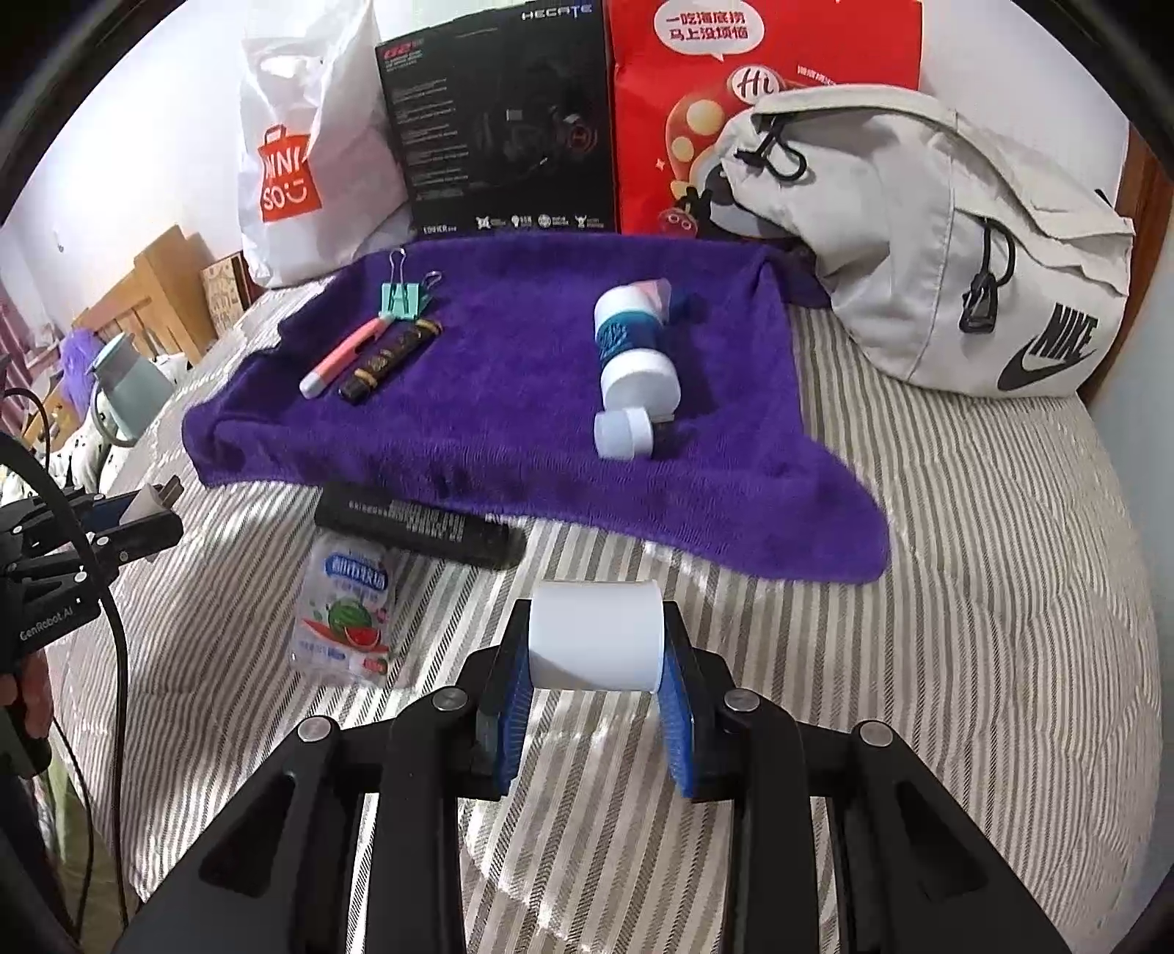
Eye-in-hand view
Input: If the photo were cut along a vertical line running between the black remote and the white-and-blue bottle at pixel (633, 346), which piece would hold the black remote, the right or left one?
(A) right (B) left
Output: (B) left
Input: When the black remote is pulled away from the white-and-blue bottle at pixel (633, 346), which side of the black remote goes last, left or right?
(A) left (B) right
Output: (B) right
Input: If this picture were rotated 90 degrees counterclockwise, which of the small white cylinder at pixel (596, 646) or the white-and-blue bottle at pixel (633, 346) would be further left?
(A) the white-and-blue bottle (B) the small white cylinder
Output: (A) the white-and-blue bottle
Input: In a top-to-bottom list of what's in the photo, would the small white cylinder at pixel (596, 646) be placed after the white-and-blue bottle at pixel (633, 346)?
(A) yes (B) no
Output: (A) yes
